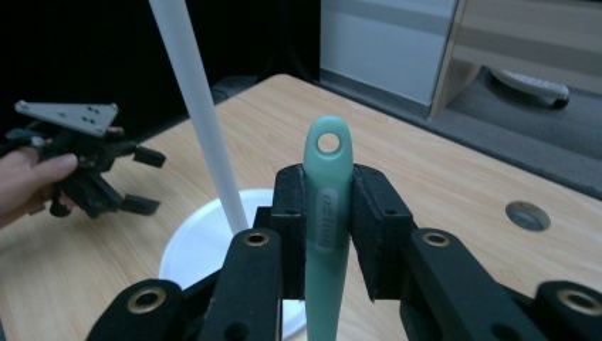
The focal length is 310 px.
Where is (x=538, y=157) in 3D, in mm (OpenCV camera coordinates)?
(1058, -58, 1359)

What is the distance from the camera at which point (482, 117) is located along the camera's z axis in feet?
5.244

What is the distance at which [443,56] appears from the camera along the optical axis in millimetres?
1371

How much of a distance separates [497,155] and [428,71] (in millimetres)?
495

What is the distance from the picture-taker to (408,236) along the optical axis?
0.075 meters

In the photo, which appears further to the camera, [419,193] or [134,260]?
[419,193]

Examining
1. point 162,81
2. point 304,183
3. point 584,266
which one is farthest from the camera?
point 162,81

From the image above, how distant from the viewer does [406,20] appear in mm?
1381

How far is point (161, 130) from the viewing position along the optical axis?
1.603m

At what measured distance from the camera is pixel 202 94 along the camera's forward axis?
205 millimetres

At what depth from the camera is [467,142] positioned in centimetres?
145.5

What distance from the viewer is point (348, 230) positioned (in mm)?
116

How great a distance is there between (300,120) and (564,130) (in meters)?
1.566

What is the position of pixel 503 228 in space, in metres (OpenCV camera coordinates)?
(0.253, 0.072, 0.382)

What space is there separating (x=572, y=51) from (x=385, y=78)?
75.1 centimetres

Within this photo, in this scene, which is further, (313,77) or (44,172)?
(313,77)

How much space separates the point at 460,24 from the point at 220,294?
1.535 m

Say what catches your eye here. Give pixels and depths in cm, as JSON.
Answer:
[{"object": "green utensil", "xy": [325, 228], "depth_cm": 11.0}]
